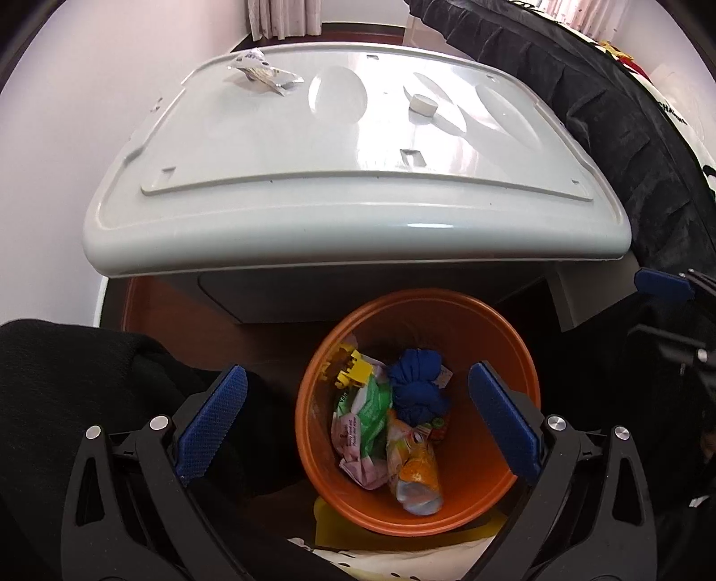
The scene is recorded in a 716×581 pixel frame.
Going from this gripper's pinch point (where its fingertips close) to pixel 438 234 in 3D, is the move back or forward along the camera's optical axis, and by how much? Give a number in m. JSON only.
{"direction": "forward", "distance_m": 0.053}

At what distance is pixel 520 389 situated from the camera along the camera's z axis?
247 mm

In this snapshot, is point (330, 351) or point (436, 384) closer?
point (330, 351)

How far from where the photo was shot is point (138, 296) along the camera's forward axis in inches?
20.13

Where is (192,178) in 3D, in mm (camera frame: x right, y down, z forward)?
(-144, -96, 190)

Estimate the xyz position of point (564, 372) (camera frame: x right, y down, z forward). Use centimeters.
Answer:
(30.6, 12.3, 31.6)

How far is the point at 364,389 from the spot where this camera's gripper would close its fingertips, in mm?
210

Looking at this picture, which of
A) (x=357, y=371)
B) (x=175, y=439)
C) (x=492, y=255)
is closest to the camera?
(x=175, y=439)

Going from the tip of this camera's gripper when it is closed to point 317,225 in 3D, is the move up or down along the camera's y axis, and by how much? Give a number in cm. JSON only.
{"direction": "up", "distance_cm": 7.7}

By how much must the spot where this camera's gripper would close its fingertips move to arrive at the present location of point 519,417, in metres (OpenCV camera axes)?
(0.050, 0.005, -0.062)

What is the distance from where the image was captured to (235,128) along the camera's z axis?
223 mm

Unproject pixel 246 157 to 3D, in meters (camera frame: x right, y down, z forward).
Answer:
(-0.098, -0.114, 0.203)

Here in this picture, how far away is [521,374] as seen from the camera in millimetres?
247

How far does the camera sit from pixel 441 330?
0.334 metres

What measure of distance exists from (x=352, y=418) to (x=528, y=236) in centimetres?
26.2

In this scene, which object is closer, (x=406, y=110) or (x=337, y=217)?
(x=337, y=217)

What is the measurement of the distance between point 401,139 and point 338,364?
247mm

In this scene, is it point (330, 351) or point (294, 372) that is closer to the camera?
point (330, 351)

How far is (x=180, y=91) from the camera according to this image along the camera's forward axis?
258 millimetres

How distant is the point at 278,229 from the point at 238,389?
0.108 meters

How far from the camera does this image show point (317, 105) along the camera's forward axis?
24.8 centimetres

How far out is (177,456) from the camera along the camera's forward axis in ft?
0.174

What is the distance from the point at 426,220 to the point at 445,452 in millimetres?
335

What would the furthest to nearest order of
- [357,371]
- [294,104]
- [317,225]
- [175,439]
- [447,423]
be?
[447,423]
[357,371]
[294,104]
[317,225]
[175,439]

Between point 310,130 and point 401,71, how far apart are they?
22.4 centimetres

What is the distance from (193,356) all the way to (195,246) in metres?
0.442

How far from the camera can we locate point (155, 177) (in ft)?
0.619
